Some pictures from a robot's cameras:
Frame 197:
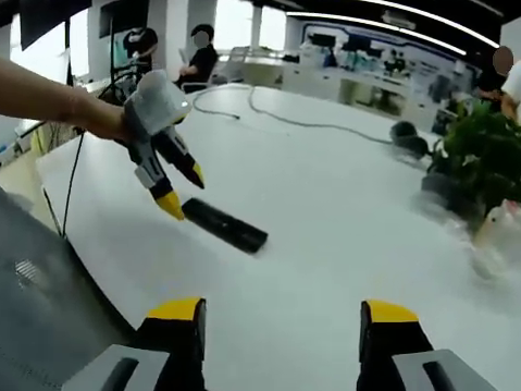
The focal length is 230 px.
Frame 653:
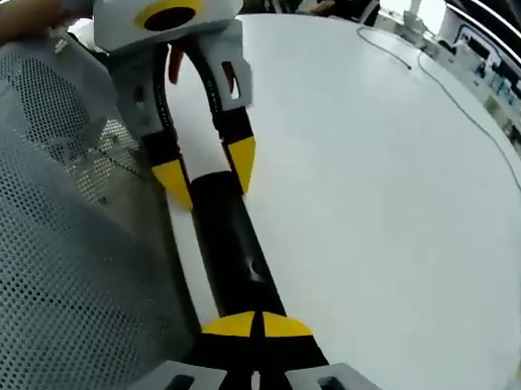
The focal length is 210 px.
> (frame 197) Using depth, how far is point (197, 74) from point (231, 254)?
approximately 85.8 inches
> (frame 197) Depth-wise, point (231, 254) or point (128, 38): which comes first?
point (231, 254)
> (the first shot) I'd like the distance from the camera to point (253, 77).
approximately 112.5 inches
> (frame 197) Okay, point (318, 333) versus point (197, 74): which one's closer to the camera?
point (318, 333)
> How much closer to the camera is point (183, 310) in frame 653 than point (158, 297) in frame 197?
4.2 inches
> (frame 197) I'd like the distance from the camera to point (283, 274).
approximately 11.2 inches
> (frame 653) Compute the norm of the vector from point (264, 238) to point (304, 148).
approximately 4.1 inches
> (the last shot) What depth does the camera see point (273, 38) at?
approximately 15.6 inches
